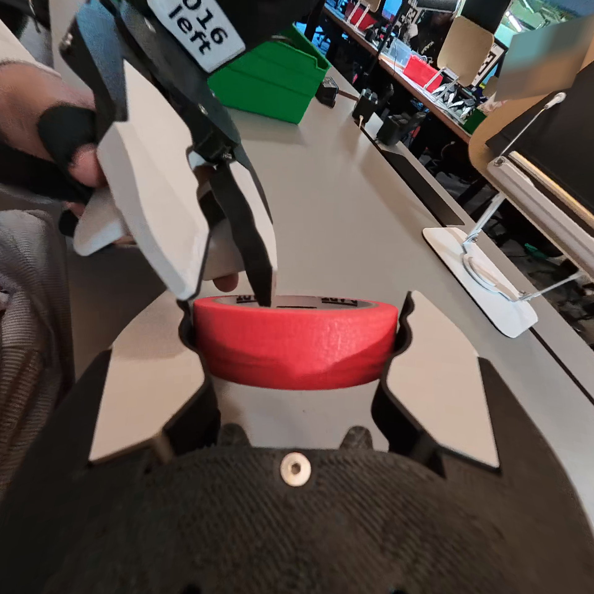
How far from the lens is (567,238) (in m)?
0.291

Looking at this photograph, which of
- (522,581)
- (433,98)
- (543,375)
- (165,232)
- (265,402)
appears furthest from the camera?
(433,98)

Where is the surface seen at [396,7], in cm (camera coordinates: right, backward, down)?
(160.5, -403.5, -468.6)

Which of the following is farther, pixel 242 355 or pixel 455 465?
pixel 242 355

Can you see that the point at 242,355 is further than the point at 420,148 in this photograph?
No

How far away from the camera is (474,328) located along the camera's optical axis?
0.352 metres

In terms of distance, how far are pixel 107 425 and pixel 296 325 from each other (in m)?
0.054

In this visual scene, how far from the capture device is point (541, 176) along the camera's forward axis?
1.014 feet

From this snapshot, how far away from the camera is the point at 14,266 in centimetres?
22.8

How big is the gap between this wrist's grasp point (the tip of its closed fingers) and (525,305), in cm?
52.1

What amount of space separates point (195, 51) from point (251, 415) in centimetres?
22.5

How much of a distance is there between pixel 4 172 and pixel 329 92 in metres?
0.711

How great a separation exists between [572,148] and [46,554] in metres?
0.503

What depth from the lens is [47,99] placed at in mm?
106

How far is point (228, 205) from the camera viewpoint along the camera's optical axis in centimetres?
13.8

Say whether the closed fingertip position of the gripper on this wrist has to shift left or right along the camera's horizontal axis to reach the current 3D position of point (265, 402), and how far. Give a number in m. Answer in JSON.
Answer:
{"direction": "left", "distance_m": 0.023}

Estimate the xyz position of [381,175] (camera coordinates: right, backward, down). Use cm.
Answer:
(17.9, -52.5, -25.6)

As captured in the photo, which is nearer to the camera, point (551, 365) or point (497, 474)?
point (497, 474)

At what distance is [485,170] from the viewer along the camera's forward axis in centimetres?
35.4

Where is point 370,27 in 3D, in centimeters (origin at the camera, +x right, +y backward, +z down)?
(67.8, -228.9, -248.0)

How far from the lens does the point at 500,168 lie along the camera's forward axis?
32.8cm

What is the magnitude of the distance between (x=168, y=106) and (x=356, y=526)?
0.484ft

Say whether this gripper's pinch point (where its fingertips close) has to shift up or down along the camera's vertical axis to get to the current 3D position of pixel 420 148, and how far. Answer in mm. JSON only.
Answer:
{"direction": "up", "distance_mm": 1106}

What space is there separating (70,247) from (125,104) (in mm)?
154

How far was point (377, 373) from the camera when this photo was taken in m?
0.090

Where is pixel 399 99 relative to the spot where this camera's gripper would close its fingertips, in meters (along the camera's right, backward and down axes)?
(0.771, -1.722, -1.473)

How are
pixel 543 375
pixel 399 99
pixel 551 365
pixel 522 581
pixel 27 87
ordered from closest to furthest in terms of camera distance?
1. pixel 522 581
2. pixel 27 87
3. pixel 543 375
4. pixel 551 365
5. pixel 399 99
